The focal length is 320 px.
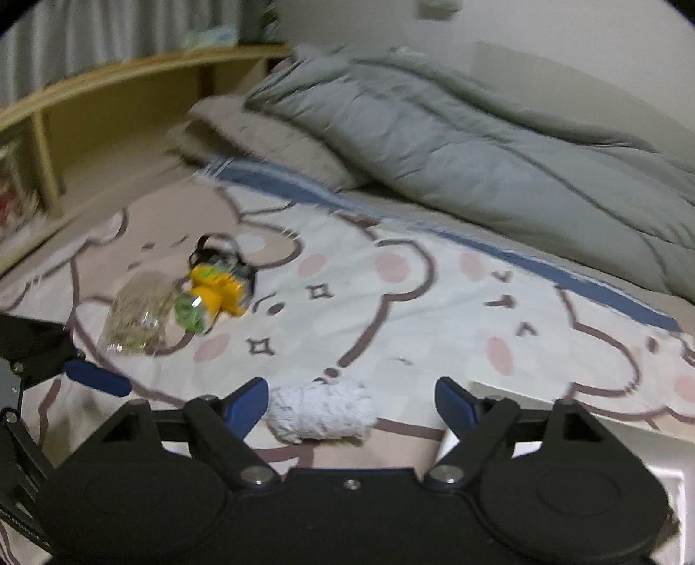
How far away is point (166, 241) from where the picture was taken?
43.4cm

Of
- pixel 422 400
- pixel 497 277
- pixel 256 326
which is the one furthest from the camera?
pixel 497 277

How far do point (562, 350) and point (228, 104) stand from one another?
76.3 cm

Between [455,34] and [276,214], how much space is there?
0.908m

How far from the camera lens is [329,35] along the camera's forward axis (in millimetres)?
915

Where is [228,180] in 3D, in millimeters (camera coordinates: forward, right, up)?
(573, -250, 240)

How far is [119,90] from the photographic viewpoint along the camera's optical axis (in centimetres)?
58.3

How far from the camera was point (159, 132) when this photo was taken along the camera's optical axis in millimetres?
791

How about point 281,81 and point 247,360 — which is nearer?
point 247,360

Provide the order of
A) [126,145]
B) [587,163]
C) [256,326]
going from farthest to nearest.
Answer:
[126,145] → [587,163] → [256,326]

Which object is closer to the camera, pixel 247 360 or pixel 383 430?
pixel 383 430

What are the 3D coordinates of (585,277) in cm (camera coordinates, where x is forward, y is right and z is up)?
(42.7, 37.4, 3.9)

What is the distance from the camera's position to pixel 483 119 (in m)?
0.609

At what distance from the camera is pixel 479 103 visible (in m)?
0.669

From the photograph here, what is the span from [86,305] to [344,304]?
0.332 m

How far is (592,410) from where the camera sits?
0.839ft

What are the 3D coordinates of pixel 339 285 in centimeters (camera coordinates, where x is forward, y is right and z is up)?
(38.7, -1.8, 2.0)

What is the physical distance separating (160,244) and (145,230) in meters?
0.054

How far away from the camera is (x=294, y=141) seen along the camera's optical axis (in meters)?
0.577

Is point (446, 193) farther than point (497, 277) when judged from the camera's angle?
Yes

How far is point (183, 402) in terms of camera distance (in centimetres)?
24.8

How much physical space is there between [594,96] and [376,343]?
1.061 m

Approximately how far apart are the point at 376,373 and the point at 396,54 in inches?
33.52
